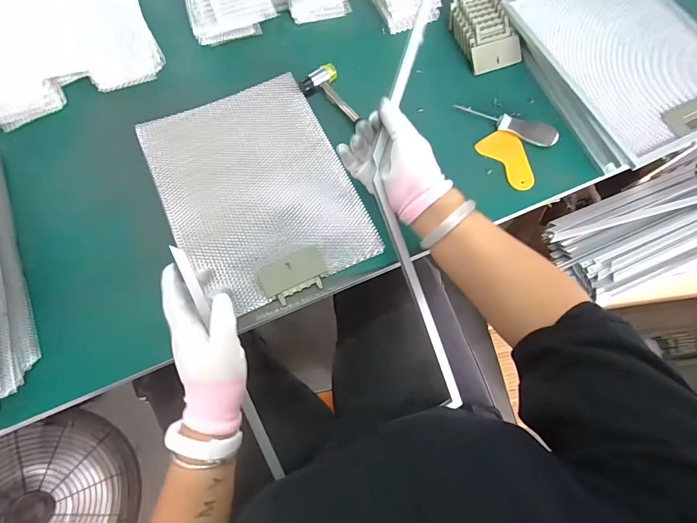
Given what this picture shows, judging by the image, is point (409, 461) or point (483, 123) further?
point (483, 123)

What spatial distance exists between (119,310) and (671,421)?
0.690m

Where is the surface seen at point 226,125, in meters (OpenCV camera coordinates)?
(-0.184, -0.205, 0.558)

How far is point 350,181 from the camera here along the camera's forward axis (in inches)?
20.65

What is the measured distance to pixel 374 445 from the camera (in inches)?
13.40

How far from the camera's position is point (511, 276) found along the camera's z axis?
1.245 feet

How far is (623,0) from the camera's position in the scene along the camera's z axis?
1.966 ft

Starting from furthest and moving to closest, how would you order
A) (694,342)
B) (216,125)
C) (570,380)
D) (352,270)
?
(694,342), (216,125), (352,270), (570,380)

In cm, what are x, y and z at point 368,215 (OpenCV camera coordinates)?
(2.8, -6.3, 51.3)

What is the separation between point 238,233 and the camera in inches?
20.00

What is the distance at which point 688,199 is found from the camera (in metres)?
0.694

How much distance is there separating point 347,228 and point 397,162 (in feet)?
0.427

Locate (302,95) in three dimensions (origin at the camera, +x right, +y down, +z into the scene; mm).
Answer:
(-71, -257, 573)

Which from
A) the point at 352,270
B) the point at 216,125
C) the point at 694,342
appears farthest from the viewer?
the point at 694,342

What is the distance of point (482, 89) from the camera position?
594 millimetres

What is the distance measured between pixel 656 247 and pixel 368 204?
602mm

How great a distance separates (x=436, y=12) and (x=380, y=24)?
9.7 centimetres

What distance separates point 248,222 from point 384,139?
21.7cm

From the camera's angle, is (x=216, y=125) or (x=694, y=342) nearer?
(x=216, y=125)

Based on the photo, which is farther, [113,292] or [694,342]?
[694,342]

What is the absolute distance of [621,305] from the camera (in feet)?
3.425

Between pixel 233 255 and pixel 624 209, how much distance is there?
2.431ft

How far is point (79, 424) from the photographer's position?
0.901m
